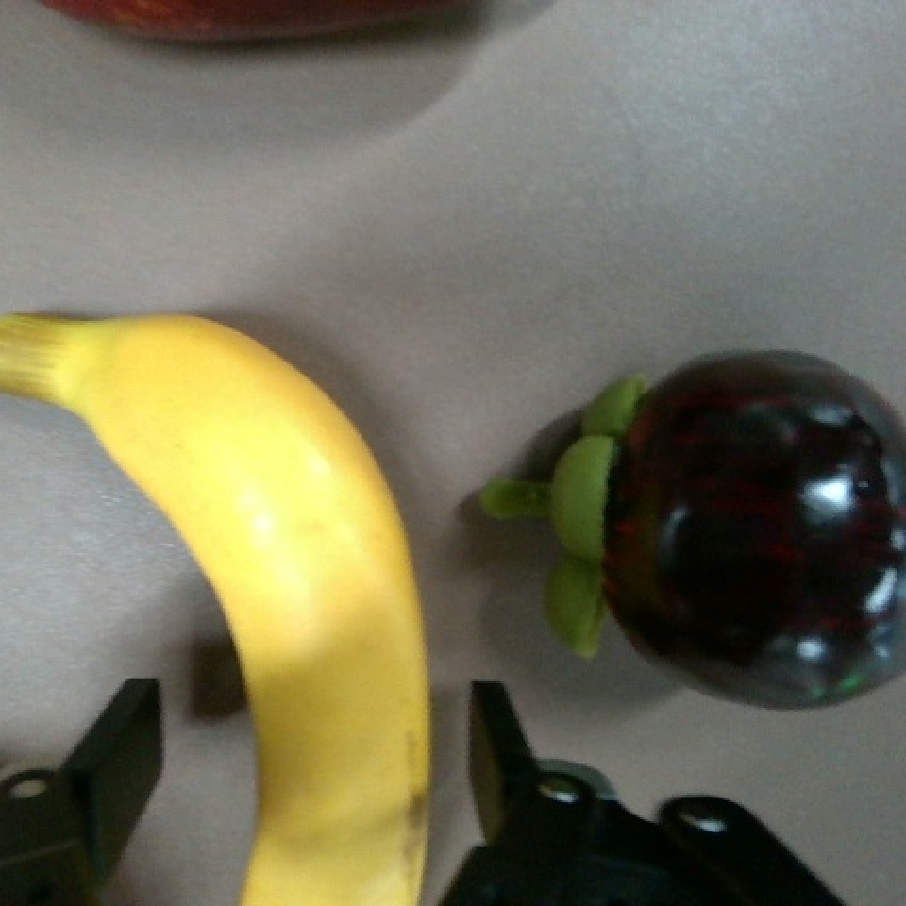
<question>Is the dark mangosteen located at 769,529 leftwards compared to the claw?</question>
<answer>No</answer>
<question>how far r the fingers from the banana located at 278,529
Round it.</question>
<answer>roughly 6 cm</answer>
